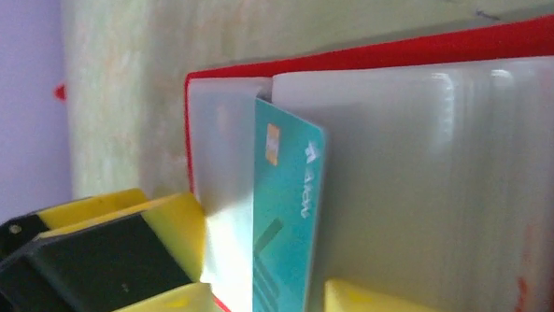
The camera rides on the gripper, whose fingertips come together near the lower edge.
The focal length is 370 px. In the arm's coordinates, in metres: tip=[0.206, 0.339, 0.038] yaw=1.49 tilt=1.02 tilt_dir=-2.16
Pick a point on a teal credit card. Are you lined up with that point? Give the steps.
Teal credit card: at (288, 241)
Where the gripper would land, going straight down: (304, 288)
Error right in the image ≈ -0.005 m
Error up in the image ≈ 0.013 m
Image right, in the arm's axes = (cos(yaw), sin(yaw)) = (cos(1.49), sin(1.49)) = (0.081, 0.997)
Image up, in the arm's axes = (-sin(yaw), cos(yaw)) = (-0.997, 0.081)
Move = error right × image right + error up × image up = -0.005 × (0.081, 0.997) + 0.013 × (-0.997, 0.081) = (-0.013, -0.004) m
New position = tip + move = (0.206, 0.339) + (-0.013, -0.004) = (0.193, 0.335) m
Length of the move = √((-0.013)² + (-0.004)²) = 0.014 m
Lined up (within 0.02 m)? 0.014 < 0.02, so yes
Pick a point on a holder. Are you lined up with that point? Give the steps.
Holder: at (381, 54)
Where the gripper would land, going straight down: (304, 288)
Error right in the image ≈ 0.018 m
Error up in the image ≈ 0.062 m
Image right, in the arm's axes = (cos(yaw), sin(yaw)) = (cos(1.49), sin(1.49)) = (0.081, 0.997)
Image up, in the arm's axes = (-sin(yaw), cos(yaw)) = (-0.997, 0.081)
Move = error right × image right + error up × image up = 0.018 × (0.081, 0.997) + 0.062 × (-0.997, 0.081) = (-0.060, 0.023) m
New position = tip + move = (0.206, 0.339) + (-0.060, 0.023) = (0.146, 0.362) m
Length of the move = √((-0.060)² + 0.023²) = 0.064 m
Lined up (within 0.02 m)? 0.064 ≥ 0.02, so no
